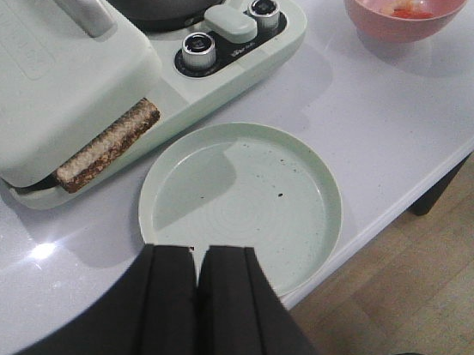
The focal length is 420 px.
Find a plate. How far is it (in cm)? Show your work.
Position in the image: (242, 184)
Edges: (151, 167), (338, 234)
Size in pixels = sqrt((338 - 151)^2 + (234 - 167)^2) = 199 px
True size ≈ 18.3 cm
Distance from the camera = focal length * true size / size in pixels = 420 * 18.3 / 199 = 38.6 cm
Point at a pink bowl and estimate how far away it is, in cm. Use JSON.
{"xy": [366, 9], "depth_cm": 44.9}
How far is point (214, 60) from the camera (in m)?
0.418
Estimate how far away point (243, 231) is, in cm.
38.7
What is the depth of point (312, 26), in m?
0.530
